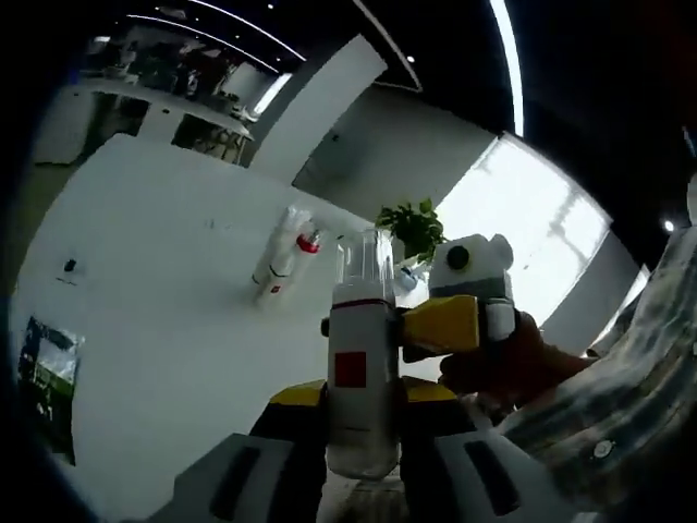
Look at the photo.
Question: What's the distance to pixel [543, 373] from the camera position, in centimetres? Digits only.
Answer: 15.8

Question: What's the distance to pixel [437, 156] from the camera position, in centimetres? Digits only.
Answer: 241.8

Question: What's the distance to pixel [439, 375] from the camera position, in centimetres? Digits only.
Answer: 58.0

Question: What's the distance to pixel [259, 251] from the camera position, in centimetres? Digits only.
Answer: 50.2

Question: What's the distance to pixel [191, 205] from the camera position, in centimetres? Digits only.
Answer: 43.6

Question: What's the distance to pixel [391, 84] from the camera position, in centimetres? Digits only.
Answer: 258.6

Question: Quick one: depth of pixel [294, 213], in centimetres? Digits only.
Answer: 32.1

